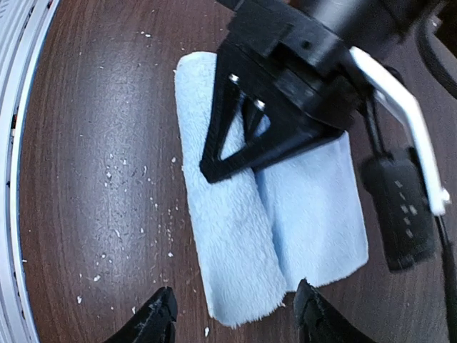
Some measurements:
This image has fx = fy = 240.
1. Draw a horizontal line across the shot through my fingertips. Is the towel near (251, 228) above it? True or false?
true
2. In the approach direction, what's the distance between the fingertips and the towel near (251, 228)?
50 mm
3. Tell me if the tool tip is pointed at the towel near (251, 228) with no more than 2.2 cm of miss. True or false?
true
